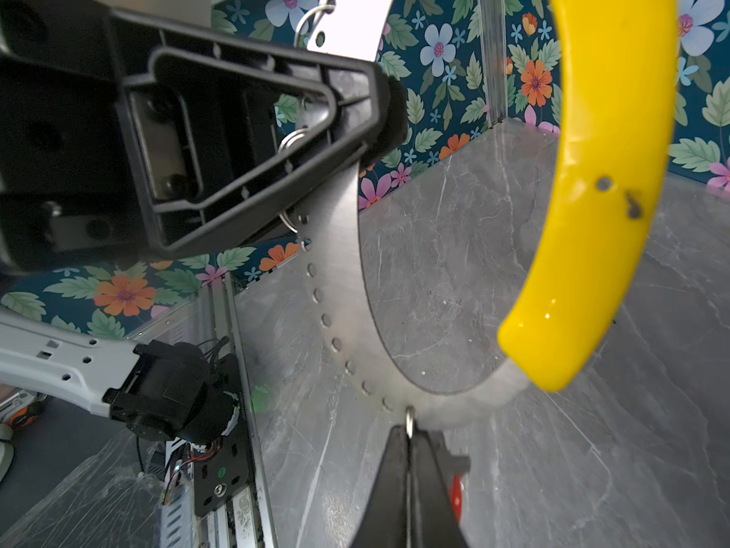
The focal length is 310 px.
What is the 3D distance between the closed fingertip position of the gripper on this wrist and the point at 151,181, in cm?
10.3

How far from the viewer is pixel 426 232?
0.551 m

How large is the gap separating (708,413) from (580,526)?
0.161 m

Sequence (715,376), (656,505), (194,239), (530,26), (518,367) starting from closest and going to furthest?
(518,367)
(194,239)
(656,505)
(715,376)
(530,26)

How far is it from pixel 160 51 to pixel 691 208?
0.596m

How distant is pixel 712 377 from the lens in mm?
266

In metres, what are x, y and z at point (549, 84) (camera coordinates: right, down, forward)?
(0.380, -0.366, 0.573)

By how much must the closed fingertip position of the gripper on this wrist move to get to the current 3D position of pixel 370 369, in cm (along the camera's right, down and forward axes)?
(-1.0, -2.0, 0.1)

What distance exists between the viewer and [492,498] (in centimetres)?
29.0

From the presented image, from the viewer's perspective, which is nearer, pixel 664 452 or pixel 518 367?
pixel 518 367

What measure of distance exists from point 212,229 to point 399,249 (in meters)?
0.467

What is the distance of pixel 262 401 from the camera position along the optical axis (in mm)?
466

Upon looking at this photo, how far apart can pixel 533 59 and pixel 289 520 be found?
2.705 feet

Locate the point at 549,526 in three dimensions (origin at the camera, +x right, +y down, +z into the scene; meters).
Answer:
(0.165, 0.211, 0.260)

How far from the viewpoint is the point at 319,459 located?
383 mm

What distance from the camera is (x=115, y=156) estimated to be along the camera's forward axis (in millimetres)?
102

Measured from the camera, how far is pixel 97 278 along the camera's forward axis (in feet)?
2.014

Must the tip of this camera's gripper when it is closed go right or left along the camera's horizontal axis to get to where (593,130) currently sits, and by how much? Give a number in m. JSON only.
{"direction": "right", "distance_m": 0.027}

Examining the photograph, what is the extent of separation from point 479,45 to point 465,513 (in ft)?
2.617

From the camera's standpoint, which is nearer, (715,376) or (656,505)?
(656,505)

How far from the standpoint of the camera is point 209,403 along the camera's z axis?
0.420 meters

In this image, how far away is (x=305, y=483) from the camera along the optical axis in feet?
1.223

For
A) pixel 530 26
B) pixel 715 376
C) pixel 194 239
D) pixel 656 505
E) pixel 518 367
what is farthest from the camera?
pixel 530 26

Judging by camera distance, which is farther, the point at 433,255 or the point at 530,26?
the point at 530,26

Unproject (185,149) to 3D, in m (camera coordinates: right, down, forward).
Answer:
(-0.054, -0.036, 0.103)

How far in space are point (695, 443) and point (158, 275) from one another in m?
0.814

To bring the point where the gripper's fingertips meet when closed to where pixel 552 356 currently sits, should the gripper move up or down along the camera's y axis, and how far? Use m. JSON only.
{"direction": "up", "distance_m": 0.032}
